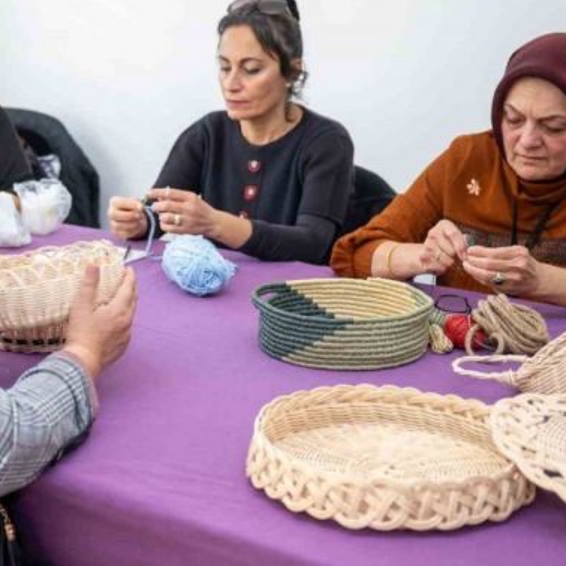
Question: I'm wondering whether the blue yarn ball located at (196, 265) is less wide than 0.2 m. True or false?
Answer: True.

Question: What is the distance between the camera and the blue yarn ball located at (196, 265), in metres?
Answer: 2.810 m.

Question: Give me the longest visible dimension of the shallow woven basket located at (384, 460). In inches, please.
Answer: 14.9 in.

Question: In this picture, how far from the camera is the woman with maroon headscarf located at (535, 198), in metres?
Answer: 3.000 m.

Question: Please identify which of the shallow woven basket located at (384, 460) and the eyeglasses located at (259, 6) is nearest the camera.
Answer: The shallow woven basket.

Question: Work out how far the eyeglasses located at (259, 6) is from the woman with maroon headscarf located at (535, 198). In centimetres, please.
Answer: 80.7 cm.

